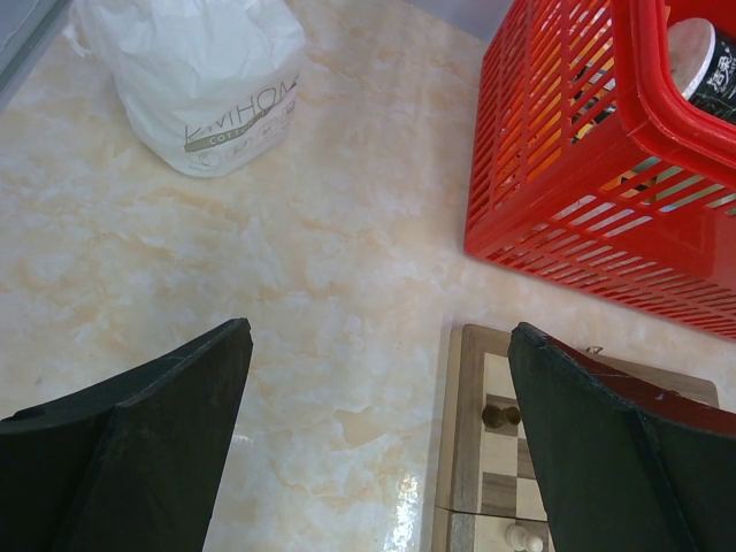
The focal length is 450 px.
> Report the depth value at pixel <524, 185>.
Maybe 32.2 cm.
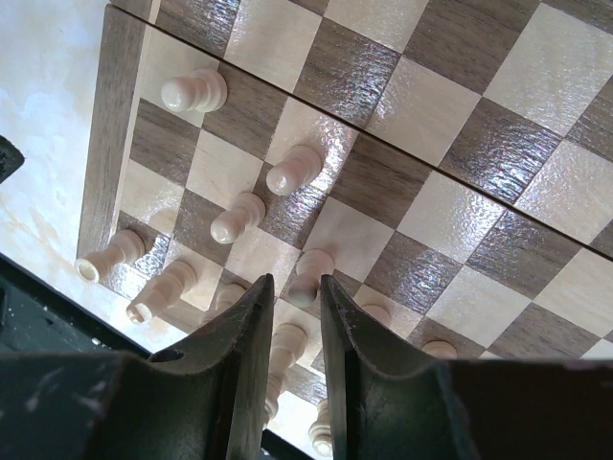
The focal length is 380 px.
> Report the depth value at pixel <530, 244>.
Maybe 14.1 cm.
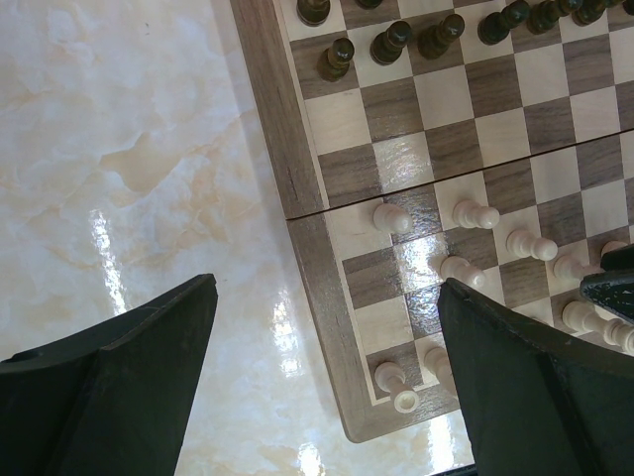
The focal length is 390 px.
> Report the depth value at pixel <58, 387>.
Maybe 6.4 cm.
